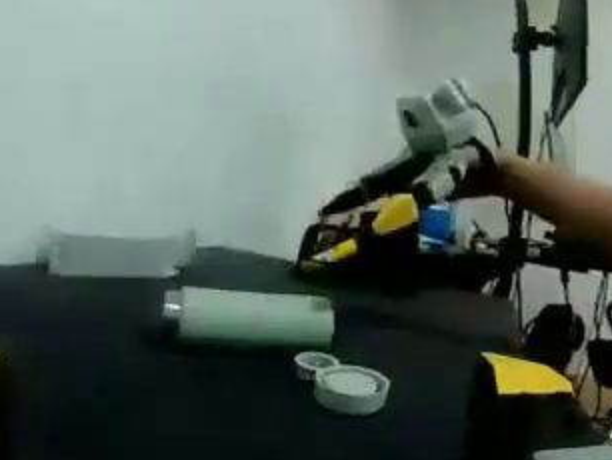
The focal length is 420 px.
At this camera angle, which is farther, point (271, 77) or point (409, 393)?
point (271, 77)

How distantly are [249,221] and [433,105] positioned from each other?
79.2 cm

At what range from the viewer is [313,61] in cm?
136.5

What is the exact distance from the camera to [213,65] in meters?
0.91

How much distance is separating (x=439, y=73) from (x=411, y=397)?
2.46 m

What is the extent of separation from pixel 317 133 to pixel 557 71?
0.84m

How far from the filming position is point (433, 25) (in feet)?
7.86

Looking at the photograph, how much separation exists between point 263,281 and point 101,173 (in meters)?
0.35

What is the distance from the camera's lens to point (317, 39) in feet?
4.51

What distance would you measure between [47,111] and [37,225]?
0.610 feet

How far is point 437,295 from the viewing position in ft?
2.52

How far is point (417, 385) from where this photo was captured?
14.67 inches

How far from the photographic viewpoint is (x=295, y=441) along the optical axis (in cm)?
26.4

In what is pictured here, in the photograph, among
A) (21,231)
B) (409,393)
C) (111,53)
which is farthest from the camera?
(111,53)

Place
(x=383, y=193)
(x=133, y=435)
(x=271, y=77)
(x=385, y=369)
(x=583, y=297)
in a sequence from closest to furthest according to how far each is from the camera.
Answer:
(x=133, y=435), (x=385, y=369), (x=383, y=193), (x=271, y=77), (x=583, y=297)

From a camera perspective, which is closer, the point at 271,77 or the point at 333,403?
the point at 333,403

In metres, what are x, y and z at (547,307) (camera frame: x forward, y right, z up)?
(1.968, 1.297, -0.441)

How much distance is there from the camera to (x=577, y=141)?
210.7 centimetres

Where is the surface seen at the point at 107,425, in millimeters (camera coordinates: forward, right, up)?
(234, -122, -133)

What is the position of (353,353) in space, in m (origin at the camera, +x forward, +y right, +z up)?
(0.444, 0.054, -0.133)

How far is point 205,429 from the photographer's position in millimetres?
260

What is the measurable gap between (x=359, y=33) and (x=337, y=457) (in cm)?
180.3

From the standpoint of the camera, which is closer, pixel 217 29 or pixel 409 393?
pixel 409 393
